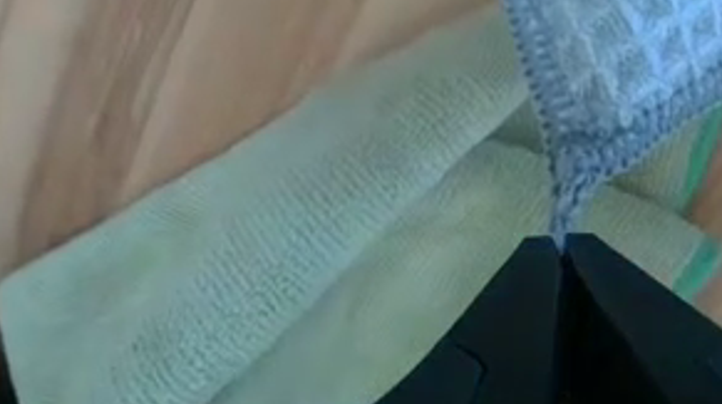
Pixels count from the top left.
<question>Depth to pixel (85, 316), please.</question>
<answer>Approx. 27.5 centimeters.</answer>
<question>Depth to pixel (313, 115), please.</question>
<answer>Approx. 22.8 centimeters.</answer>
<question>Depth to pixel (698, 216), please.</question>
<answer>Approx. 22.8 centimeters.</answer>
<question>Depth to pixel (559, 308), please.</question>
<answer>Approx. 8.3 centimeters.</answer>
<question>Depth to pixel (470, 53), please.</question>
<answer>Approx. 20.1 centimeters.</answer>
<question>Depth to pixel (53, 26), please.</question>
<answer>Approx. 25.2 centimeters.</answer>
